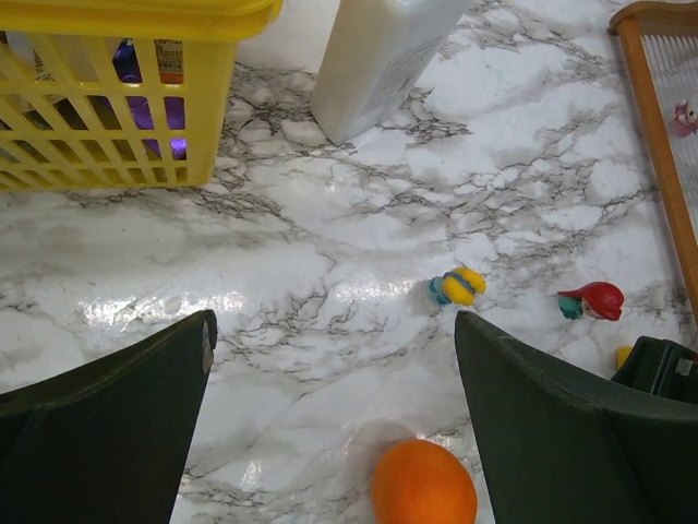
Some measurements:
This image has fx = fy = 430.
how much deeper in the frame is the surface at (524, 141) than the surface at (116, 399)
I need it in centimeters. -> 34.8
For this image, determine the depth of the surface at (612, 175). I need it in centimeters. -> 45.8
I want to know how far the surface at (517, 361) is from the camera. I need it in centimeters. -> 9.6
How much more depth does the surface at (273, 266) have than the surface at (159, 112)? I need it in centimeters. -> 14.5
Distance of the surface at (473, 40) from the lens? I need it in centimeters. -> 44.2
